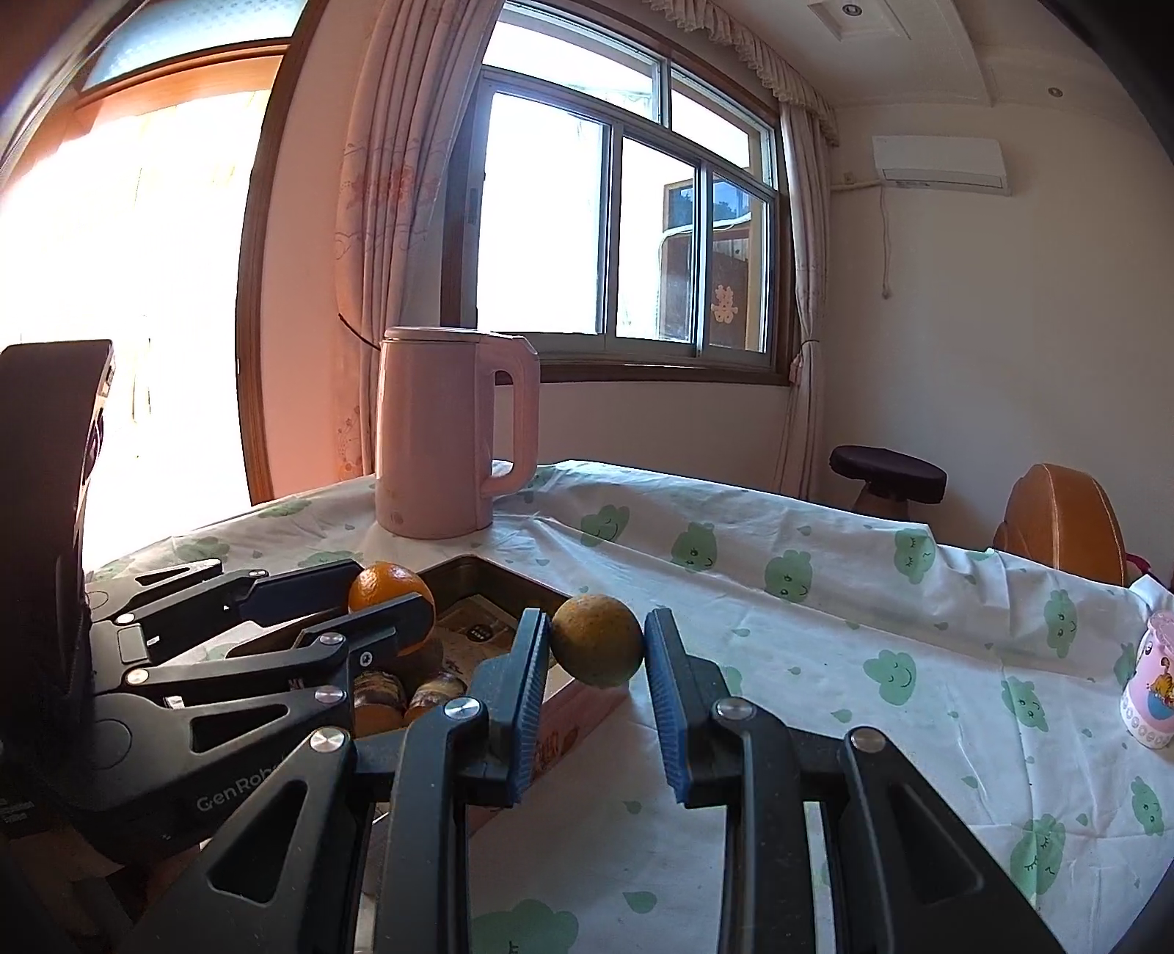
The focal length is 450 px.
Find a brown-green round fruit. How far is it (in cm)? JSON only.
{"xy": [596, 641], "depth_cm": 11.2}
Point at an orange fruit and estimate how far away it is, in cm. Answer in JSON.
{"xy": [385, 581], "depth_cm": 16.0}
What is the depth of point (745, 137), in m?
1.769
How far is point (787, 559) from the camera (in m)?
0.367
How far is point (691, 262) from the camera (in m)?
1.696
